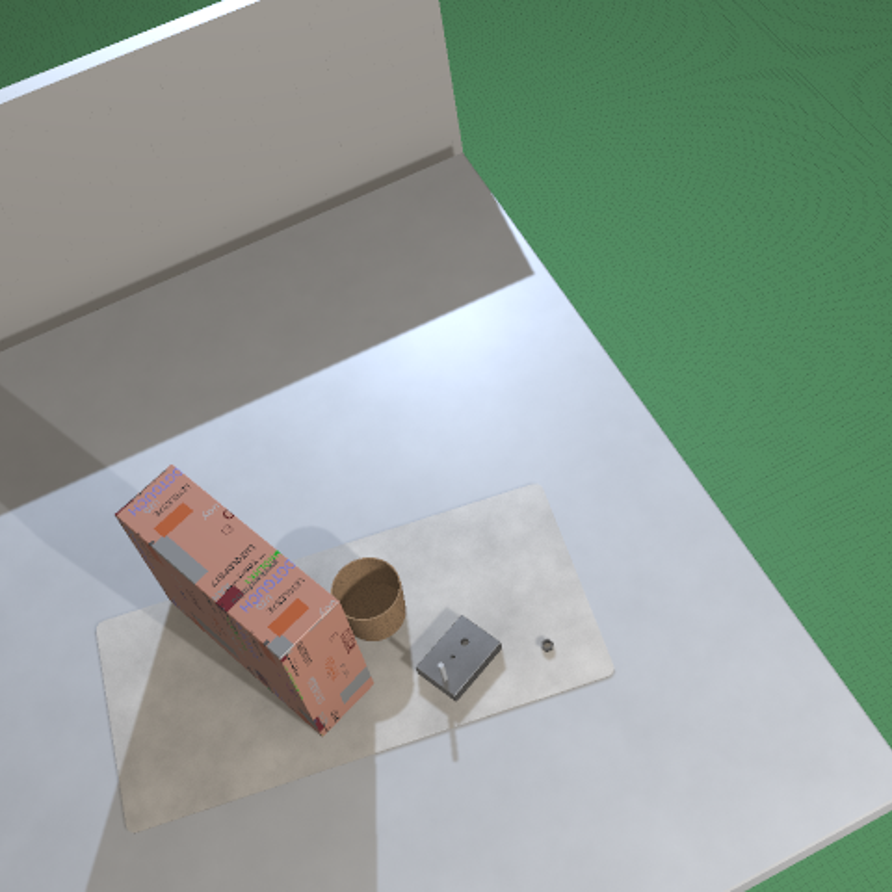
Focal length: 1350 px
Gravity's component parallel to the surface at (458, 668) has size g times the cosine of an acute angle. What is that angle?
88°
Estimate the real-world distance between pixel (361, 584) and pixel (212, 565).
18.2 centimetres
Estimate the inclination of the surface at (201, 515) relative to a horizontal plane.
0°
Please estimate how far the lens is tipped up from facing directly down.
35°
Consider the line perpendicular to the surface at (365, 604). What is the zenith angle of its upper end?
0°
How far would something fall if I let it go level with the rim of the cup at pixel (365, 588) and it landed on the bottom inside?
4.1 centimetres
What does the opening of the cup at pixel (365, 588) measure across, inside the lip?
5.9 centimetres
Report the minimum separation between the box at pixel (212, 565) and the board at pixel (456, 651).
3.8 centimetres
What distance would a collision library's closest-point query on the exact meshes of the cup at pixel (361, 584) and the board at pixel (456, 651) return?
4.0 centimetres
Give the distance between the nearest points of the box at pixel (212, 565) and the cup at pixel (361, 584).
1.9 centimetres
